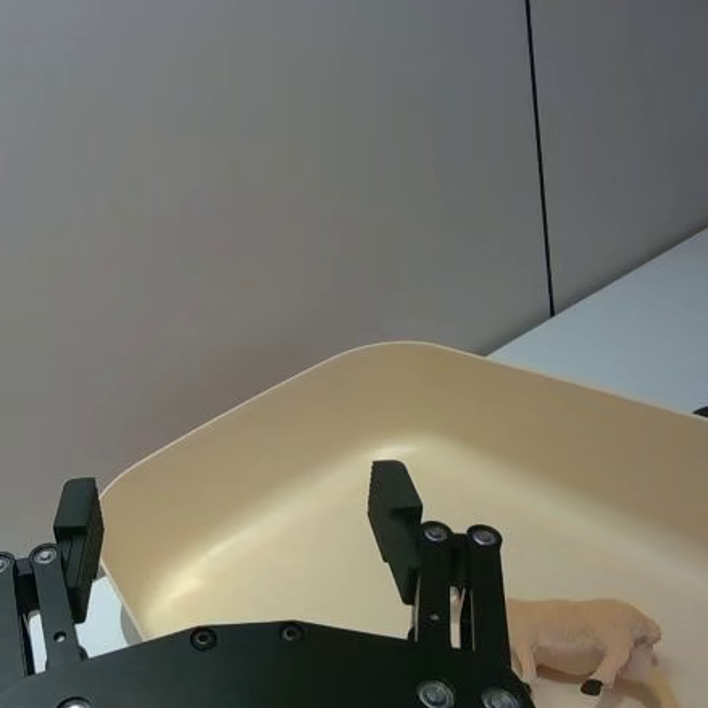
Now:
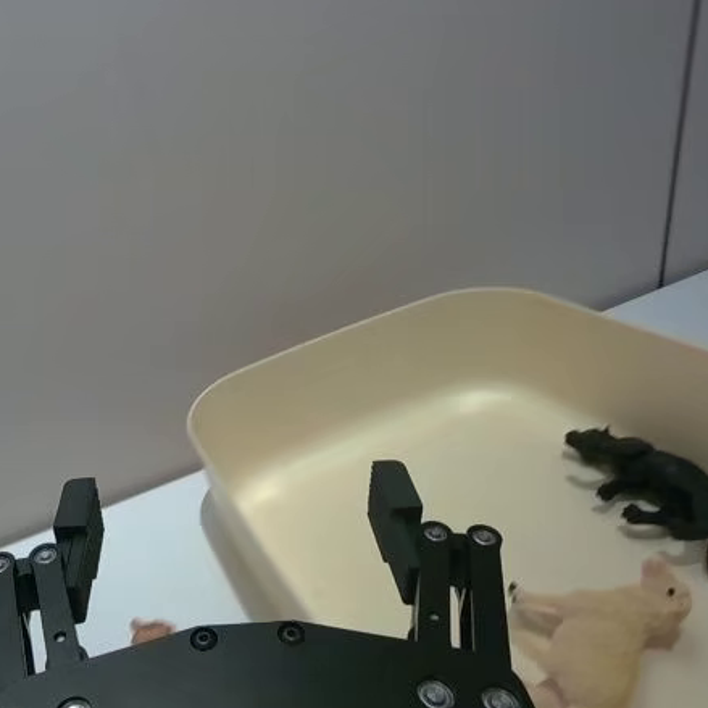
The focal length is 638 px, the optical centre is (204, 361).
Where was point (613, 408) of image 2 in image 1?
[515, 452]
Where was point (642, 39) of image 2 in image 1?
[490, 93]
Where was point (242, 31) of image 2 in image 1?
[99, 124]
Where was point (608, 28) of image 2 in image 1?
[458, 86]
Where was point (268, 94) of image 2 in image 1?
[135, 181]
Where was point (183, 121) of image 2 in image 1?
[49, 218]
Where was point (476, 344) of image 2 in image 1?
[381, 399]
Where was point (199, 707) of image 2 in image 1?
on the gripper
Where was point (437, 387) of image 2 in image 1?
[350, 447]
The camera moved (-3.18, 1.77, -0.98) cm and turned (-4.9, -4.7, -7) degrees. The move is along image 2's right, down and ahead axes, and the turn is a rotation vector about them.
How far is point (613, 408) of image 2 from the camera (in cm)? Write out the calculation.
Match in image 1: (515, 452)
Lens distortion: small
Without the rotation = (515, 452) rotated by (4.9, 4.7, 7) degrees = (568, 441)
Shift in x = 568 - 613 = -45 px
Pixels from centre = 568 - 204 = 364 px
Depth = (focal length * move right - pixels from centre * move ahead) / shift = (638 * (-3.18) - 364 * (-0.98)) / (-45) = (-2028.84 - (-356.72)) / (-45) = -1672.12 / (-45) = 37.2 cm
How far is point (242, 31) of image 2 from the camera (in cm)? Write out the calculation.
Match in image 1: (99, 124)
Lens distortion: small
Without the rotation = (99, 124) rotated by (4.9, 4.7, 7) degrees = (183, 54)
Shift in x = 183 - 242 = -59 px
Pixels from centre = 183 - 204 = -21 px
Depth = (focal length * move right - pixels from centre * move ahead) / shift = (638 * (-3.18) - (-21) * (-0.98)) / (-59) = (-2028.84 - 20.58) / (-59) = -2049.42 / (-59) = 34.7 cm
